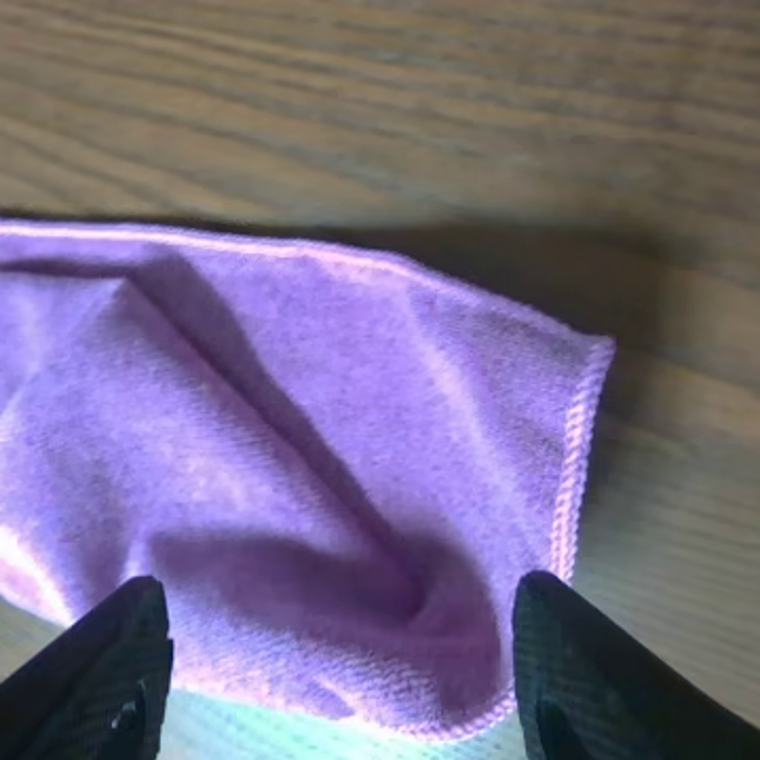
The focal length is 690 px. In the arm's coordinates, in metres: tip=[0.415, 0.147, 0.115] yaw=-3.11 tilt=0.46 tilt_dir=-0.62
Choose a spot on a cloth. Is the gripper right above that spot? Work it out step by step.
Cloth: pixel (233, 476)
Going straight down, the gripper lands at: (476, 441)
Offset right in the image ≈ -0.076 m
Offset up in the image ≈ -0.018 m
Image right, in the arm's axes = (cos(yaw), sin(yaw)) = (cos(-3.11), sin(-3.11)) = (-1.000, -0.032)
Image up, in the arm's axes = (-sin(yaw), cos(yaw)) = (0.032, -1.000)
Move = offset right × image right + offset up × image up = -0.076 × (-1.000, -0.032) + (-0.018) × (0.032, -1.000) = (0.075, 0.020) m
Target = tip + move = (0.415, 0.147) + (0.075, 0.020) = (0.490, 0.167) m
Distance to move = √(0.075² + 0.020²) = 0.078 m
Lined up (within 0.02 m)? 0.078 ≥ 0.02, so no
